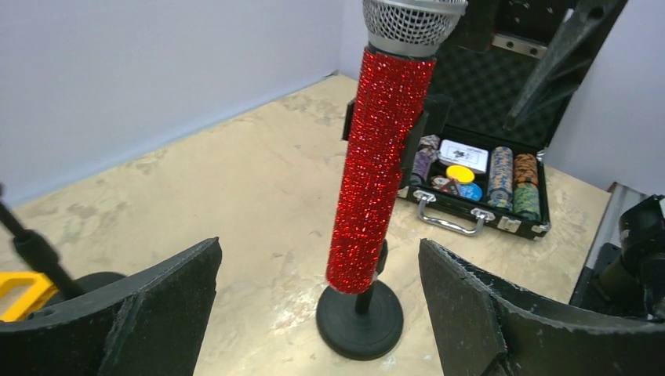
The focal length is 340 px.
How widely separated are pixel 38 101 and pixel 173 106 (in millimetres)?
210

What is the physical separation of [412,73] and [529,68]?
0.573 metres

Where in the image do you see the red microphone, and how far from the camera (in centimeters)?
(382,157), 19.6 centimeters

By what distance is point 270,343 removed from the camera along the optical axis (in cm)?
39.4

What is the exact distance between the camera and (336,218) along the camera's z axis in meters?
0.238

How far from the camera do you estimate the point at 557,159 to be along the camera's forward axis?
2.334 feet

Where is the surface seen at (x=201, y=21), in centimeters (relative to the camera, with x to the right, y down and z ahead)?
(-25.7, -31.8, 62.8)

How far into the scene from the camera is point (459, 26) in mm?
296

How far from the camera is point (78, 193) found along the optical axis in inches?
21.69

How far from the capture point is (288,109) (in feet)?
2.621

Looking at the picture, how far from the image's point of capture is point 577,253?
0.530m

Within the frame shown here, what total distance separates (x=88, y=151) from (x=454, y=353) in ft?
2.265

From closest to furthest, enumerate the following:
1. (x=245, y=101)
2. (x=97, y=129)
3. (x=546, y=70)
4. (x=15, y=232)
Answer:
(x=546, y=70)
(x=15, y=232)
(x=97, y=129)
(x=245, y=101)

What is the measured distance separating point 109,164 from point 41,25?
0.760ft

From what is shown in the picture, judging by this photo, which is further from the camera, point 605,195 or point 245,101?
point 245,101

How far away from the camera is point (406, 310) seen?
0.439 m

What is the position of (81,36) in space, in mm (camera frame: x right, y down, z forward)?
(-389, -235, 506)

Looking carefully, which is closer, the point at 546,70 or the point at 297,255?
the point at 546,70
